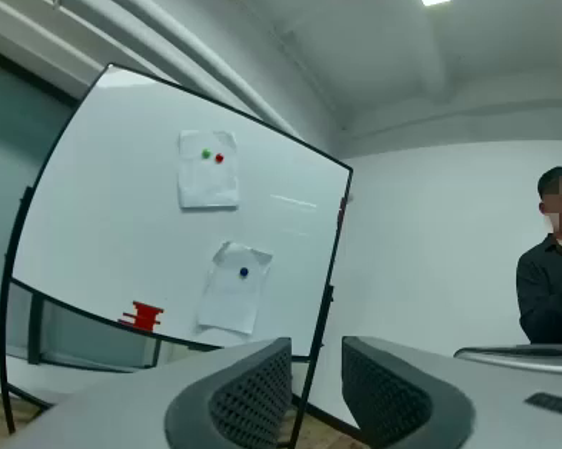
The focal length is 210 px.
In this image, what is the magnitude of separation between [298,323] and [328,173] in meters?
0.666

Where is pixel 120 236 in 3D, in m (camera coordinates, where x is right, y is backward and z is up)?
(-0.524, -0.643, -0.036)

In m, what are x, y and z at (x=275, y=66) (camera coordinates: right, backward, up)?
(-0.105, -1.910, 1.578)

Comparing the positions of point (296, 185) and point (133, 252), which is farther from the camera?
point (296, 185)

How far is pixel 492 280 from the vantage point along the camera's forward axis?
36.22 inches

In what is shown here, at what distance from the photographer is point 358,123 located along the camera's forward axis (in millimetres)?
2516

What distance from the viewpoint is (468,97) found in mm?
1512

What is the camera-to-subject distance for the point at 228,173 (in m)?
0.800

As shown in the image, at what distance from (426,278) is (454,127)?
1.461 m

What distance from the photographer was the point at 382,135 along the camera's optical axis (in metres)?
2.143

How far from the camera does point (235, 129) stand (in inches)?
32.92

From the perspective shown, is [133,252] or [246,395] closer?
[246,395]

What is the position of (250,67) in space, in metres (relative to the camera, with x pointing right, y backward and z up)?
(-0.311, -1.730, 1.405)

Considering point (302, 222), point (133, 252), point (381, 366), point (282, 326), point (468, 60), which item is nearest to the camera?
point (381, 366)

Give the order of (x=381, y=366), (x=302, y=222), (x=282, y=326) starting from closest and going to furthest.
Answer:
(x=381, y=366), (x=282, y=326), (x=302, y=222)

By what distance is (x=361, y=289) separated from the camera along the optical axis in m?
1.582

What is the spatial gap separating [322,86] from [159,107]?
7.369 ft

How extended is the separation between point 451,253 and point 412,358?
1.582 meters

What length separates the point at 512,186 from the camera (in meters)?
0.984

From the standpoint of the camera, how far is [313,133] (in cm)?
237.9

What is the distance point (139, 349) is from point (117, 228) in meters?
1.222

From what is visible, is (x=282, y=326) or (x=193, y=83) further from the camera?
(x=193, y=83)

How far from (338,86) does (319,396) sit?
10.598 ft
